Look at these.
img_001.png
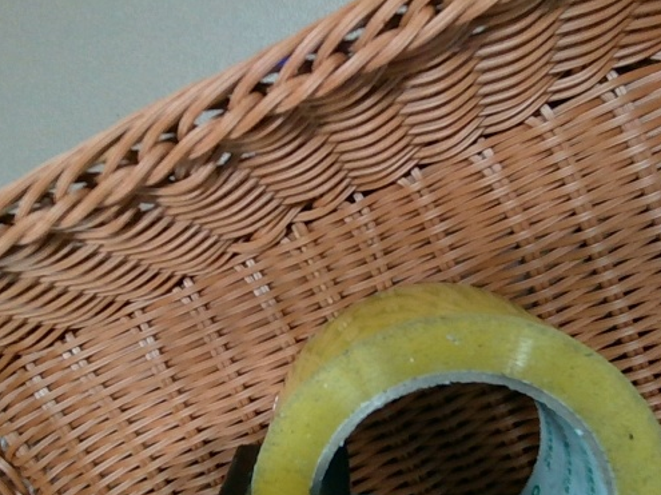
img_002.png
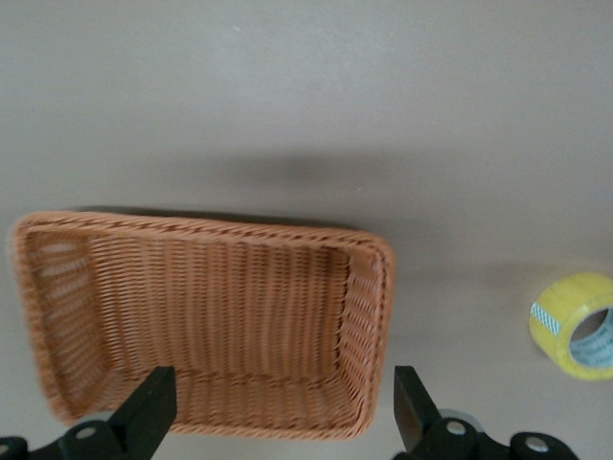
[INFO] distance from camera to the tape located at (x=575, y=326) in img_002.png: 38.6 centimeters.
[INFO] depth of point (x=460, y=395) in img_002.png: 46.7 centimeters.
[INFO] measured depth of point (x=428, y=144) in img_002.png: 36.0 centimeters.
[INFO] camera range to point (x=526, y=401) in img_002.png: 47.2 centimeters.
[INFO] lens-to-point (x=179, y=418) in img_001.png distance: 18.1 centimeters.
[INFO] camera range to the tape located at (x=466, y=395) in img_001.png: 17.7 centimeters.
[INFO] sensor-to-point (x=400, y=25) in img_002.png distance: 32.4 centimeters.
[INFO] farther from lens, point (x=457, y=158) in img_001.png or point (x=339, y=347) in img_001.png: Point (x=457, y=158) in img_001.png.
